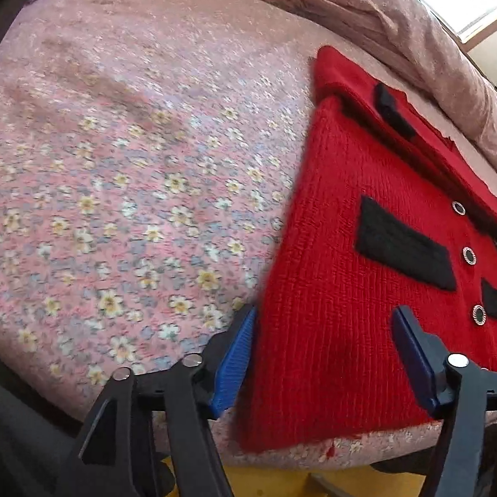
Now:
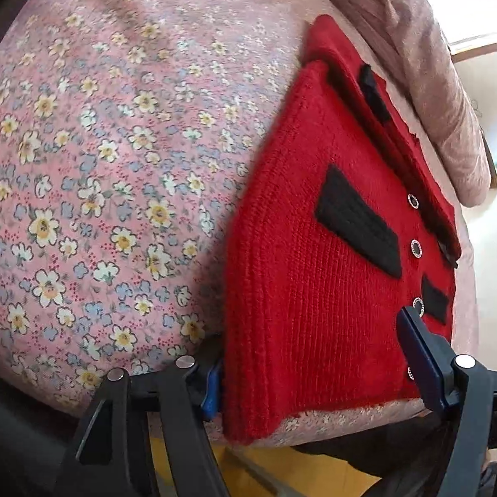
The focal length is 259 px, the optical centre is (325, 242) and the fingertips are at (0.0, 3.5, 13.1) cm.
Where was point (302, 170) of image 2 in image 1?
[335, 209]
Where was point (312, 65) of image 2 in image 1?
[324, 103]
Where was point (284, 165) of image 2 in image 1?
[313, 211]
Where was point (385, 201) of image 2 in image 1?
[428, 216]
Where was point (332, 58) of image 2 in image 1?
[342, 90]
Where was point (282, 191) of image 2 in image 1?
[317, 234]
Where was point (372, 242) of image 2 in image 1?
[419, 261]
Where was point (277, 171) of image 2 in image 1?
[308, 219]
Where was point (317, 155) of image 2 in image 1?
[347, 191]
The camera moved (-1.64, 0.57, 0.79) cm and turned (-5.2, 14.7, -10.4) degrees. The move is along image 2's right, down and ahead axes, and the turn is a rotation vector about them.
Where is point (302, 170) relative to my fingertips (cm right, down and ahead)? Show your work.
Match in image 1: (335, 209)
Lens distortion: small
With the camera's turn undone = (335, 209) rotated by (5.2, -14.7, 10.4) degrees = (276, 180)
Shift in x = 276 - 302 = -26 px
Pixels from centre = 276 - 325 = -49 px
Depth = (focal length * move right - pixels from centre * move ahead) / shift = (259 * (-1.64) - (-49) * 0.79) / (-26) = (-424.76 - (-38.71)) / (-26) = -386.05 / (-26) = 14.8 cm
Right of the camera: about -1.3 cm
Down from the camera: about -4.3 cm
Offset = (right, down, depth) - fingertips = (-1.3, -4.3, 14.8) - (0.0, 3.5, 13.1) = (-1.3, -7.8, 1.7) cm
Would closing now pinch that exact spot? no
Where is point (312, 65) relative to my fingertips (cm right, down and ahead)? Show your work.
Match in image 1: (324, 103)
Lens distortion: too large to triangulate
Depth by eye: about 17.4 cm
Right of the camera: about -1.1 cm
Down from the camera: about -14.4 cm
Offset = (right, down, depth) - fingertips = (-1.1, -14.4, 17.4) - (0.0, 3.5, 13.1) = (-1.1, -17.9, 4.3) cm
Would closing now pinch that exact spot? no
